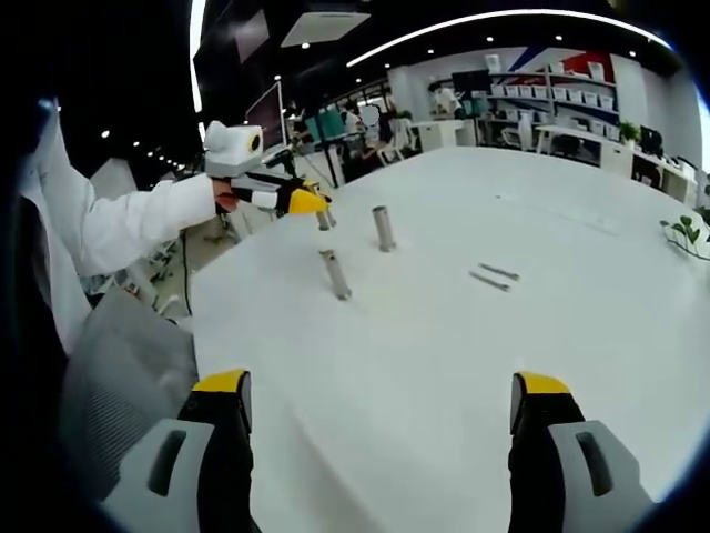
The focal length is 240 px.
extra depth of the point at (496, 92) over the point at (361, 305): 125.7 in
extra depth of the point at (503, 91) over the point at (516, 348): 124.6 in
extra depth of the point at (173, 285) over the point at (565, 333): 87.8 in
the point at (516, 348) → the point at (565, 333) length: 2.2 in
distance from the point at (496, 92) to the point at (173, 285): 272.3 in
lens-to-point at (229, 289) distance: 14.8 in
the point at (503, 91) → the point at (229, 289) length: 229.4 in
